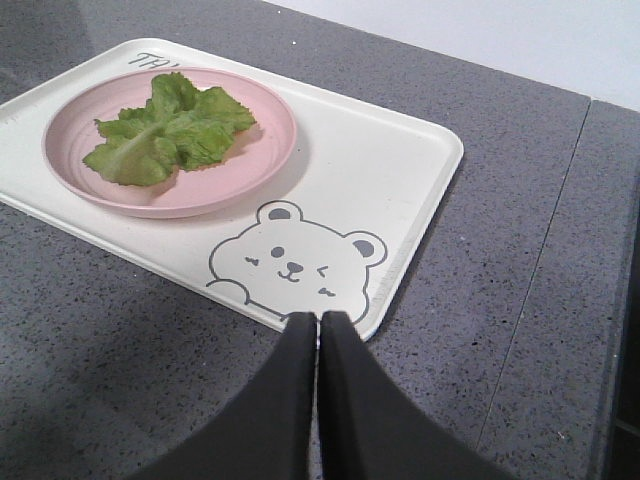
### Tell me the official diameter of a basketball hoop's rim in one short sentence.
A basketball hoop's rim is 18 inches (about 46 cm) in diameter.

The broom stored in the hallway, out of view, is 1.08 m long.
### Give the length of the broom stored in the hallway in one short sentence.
The broom is 1.08 m long.

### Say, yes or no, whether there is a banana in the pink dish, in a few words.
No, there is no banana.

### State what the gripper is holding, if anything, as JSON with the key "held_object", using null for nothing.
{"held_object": null}

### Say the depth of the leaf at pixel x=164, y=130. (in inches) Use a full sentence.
In this image, the depth of the leaf at pixel x=164, y=130 is roughly 15.8 inches.

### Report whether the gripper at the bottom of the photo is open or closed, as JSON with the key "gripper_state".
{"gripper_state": "closed"}

